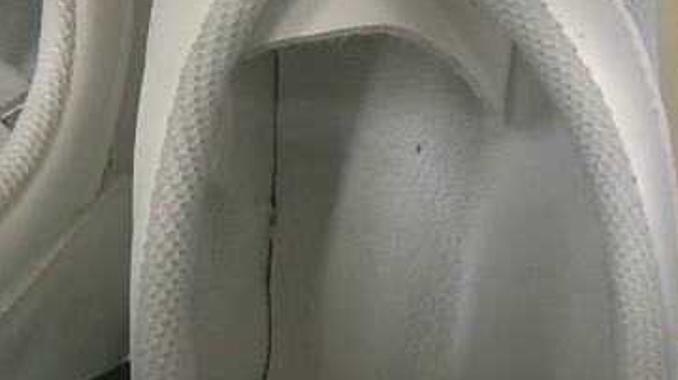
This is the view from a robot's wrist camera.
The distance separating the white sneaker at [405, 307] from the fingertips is 0.04 meters.
